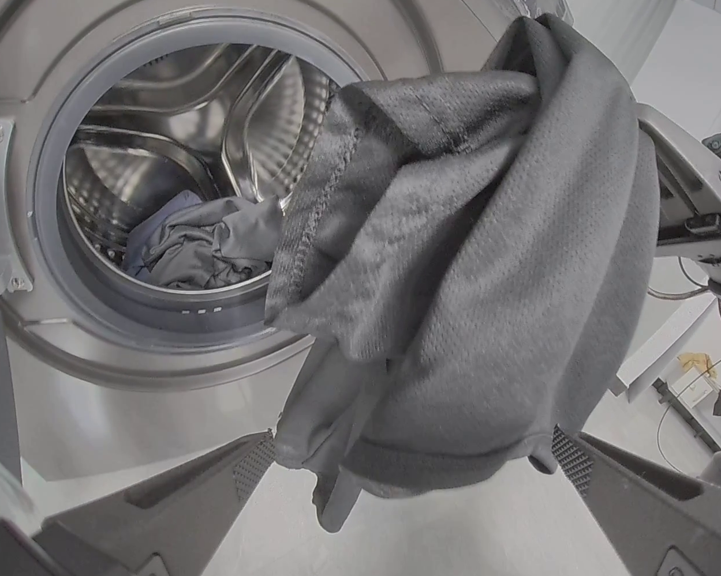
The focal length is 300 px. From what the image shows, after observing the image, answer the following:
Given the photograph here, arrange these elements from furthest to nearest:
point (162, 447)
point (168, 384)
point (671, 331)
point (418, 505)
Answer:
point (671, 331) → point (418, 505) → point (162, 447) → point (168, 384)

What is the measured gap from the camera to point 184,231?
37.5 cm

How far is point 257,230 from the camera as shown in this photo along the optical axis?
398 mm

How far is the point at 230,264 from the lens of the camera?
0.40 meters

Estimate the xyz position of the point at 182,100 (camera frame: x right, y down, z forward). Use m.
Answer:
(-0.272, -0.271, 0.371)

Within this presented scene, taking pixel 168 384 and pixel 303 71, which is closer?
pixel 168 384

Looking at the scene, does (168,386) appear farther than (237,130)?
No

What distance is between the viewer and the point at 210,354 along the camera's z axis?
0.34 m

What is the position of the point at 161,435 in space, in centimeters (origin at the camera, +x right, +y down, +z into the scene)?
(-30.2, 21.6, 38.5)

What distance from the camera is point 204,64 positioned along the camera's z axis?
1.141 feet

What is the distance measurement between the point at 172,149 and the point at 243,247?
22.8 centimetres

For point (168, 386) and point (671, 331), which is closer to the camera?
point (168, 386)

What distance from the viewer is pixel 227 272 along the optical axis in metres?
0.40

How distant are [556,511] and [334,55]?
1104 mm

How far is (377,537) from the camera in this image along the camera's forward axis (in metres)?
0.48

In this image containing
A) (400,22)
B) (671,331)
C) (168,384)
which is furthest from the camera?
(671,331)

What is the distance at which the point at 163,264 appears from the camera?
37.5 centimetres

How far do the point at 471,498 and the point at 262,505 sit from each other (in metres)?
0.48

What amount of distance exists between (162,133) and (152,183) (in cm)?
8.4

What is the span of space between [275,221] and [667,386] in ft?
9.38

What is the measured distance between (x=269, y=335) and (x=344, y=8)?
1.157 feet

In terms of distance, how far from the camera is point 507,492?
2.117 feet

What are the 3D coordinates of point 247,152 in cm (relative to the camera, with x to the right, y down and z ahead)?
(-19.9, -22.9, 48.0)
